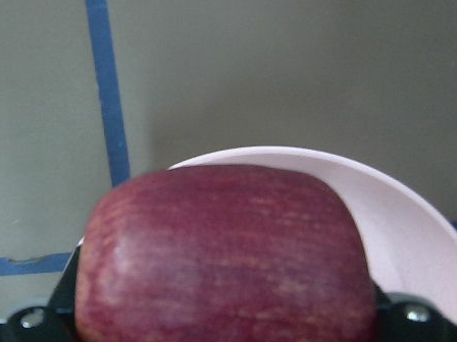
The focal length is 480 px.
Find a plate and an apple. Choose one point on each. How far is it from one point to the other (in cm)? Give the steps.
Plate: pixel (418, 257), depth: about 21.1 cm
Apple: pixel (223, 284), depth: about 10.3 cm
Gap in the image plane: about 9.9 cm
Depth gap = 21.1 - 10.3 = 10.8 cm
Straight-line distance = sqrt(gap in the image plane^2 + depth gap^2) = sqrt(9.9^2 + 10.8^2) = 14.7 cm
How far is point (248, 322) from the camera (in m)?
0.10
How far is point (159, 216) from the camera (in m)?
0.11
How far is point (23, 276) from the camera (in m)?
0.24
